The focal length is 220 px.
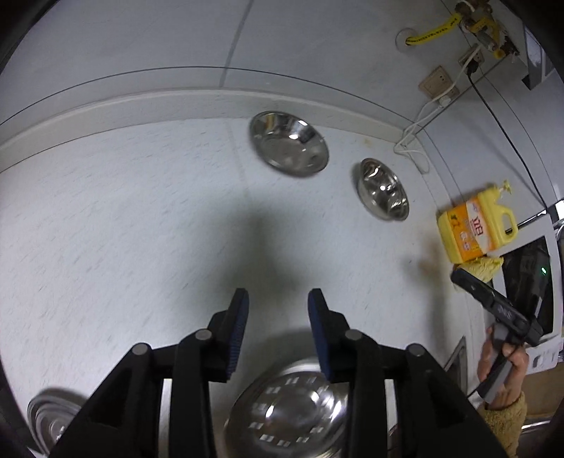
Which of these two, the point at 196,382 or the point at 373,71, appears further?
the point at 373,71

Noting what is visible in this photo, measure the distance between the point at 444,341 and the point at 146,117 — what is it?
73.0 centimetres

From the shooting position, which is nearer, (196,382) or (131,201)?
(196,382)

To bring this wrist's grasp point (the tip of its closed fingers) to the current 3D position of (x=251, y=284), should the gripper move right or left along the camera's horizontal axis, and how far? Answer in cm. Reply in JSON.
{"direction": "left", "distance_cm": 3.2}

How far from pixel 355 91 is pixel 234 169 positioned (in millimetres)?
285

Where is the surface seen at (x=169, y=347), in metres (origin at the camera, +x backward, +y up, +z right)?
(-0.073, -0.046, -0.046)

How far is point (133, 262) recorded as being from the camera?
200mm

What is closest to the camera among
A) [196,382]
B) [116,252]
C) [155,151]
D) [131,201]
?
[196,382]

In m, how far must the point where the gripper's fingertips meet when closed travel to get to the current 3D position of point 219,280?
0.12

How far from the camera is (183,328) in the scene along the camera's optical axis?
199mm

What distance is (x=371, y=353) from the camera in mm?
66

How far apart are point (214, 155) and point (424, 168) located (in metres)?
0.59

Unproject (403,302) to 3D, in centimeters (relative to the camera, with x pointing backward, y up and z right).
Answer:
(-33.0, -11.5, 22.2)

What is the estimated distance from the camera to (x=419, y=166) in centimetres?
53.6

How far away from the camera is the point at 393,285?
33.1cm

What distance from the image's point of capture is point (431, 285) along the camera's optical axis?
38.3 cm

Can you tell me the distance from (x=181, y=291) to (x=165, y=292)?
0.060 ft

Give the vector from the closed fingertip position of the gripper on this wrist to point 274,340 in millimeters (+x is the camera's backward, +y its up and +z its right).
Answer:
(-101, -84, -6)

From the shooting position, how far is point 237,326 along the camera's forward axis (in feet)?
0.30

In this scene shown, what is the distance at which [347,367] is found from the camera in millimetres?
68

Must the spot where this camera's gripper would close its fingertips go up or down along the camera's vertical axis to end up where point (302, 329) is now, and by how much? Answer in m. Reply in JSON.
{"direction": "down", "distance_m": 0.078}

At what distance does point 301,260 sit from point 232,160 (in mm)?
171

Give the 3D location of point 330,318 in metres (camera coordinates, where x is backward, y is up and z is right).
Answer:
(-0.092, -0.037, 0.023)

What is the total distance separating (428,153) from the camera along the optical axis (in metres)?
0.51

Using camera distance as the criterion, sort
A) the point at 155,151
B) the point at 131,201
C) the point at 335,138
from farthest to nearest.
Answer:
the point at 335,138 > the point at 155,151 > the point at 131,201

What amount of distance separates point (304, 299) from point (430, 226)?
0.42 meters
